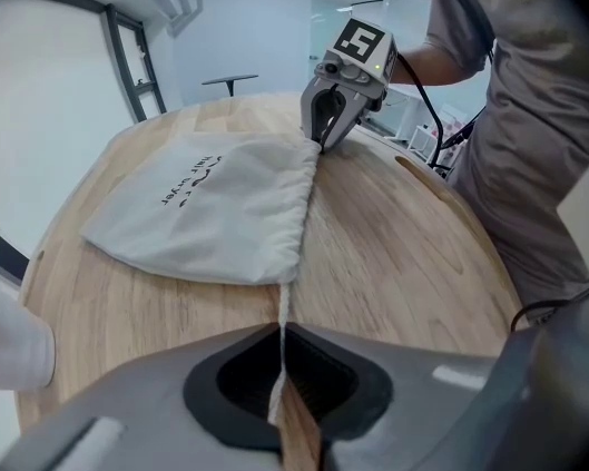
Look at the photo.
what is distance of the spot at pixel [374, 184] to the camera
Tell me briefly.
The distance from the camera to the spot at pixel [374, 184] is 21.3 cm.
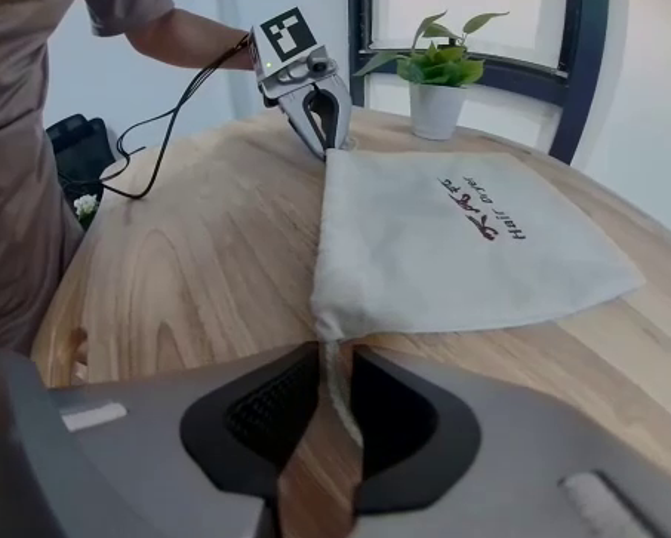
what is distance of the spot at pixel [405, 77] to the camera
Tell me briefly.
The distance from the camera to the spot at pixel [405, 77] is 29.3 cm.
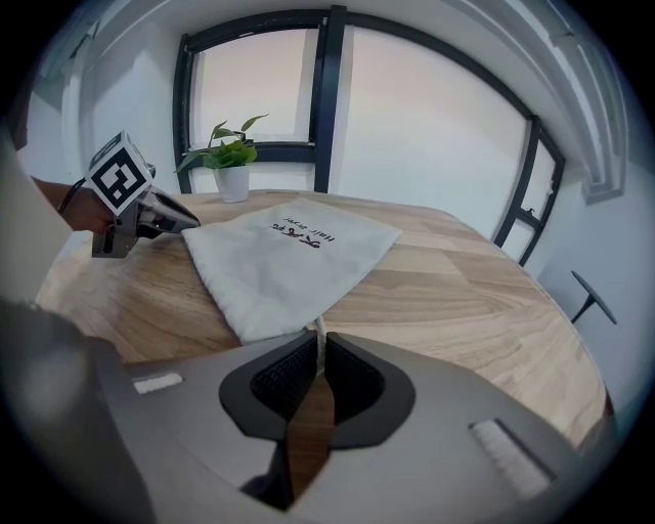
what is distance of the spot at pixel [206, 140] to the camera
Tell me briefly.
The distance from the camera to the spot at pixel [206, 140] is 66.4 cm.
